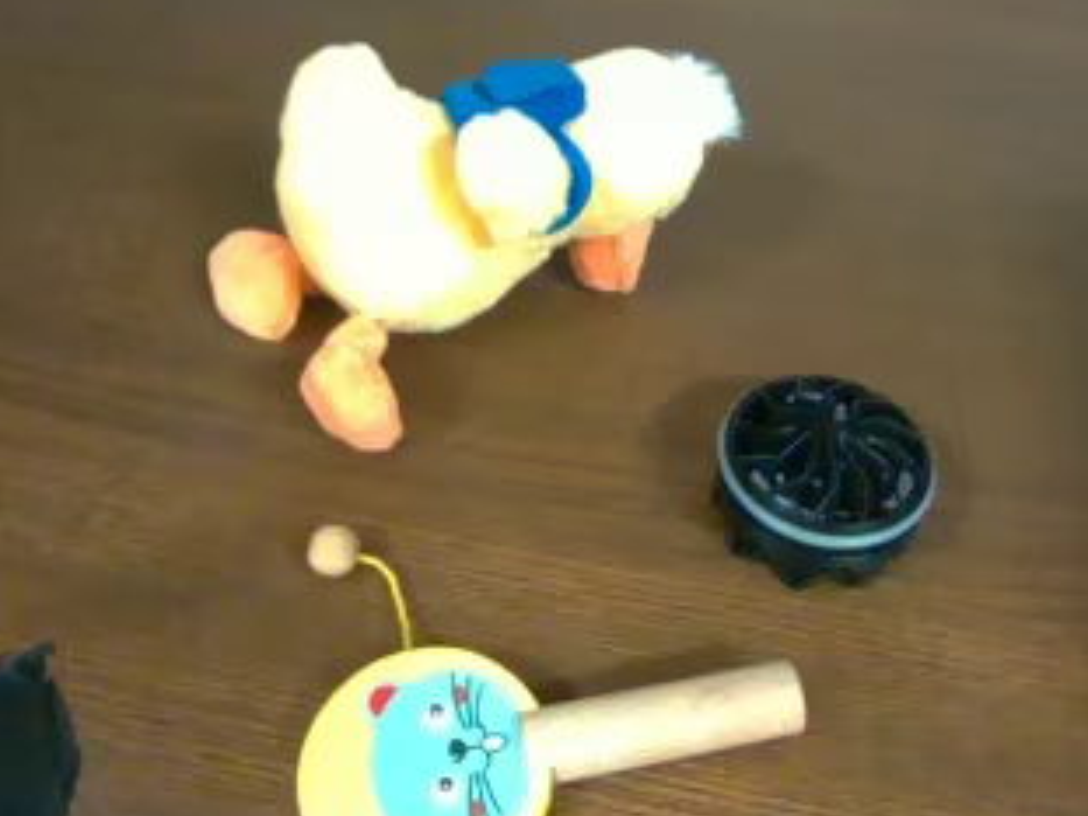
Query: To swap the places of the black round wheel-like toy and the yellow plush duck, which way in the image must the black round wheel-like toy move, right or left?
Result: left
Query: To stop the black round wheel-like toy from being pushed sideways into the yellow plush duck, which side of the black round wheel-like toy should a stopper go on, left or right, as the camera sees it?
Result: left
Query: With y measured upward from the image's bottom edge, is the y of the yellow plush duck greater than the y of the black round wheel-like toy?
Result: yes
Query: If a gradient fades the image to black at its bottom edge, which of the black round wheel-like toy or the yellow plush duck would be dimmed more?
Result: the black round wheel-like toy
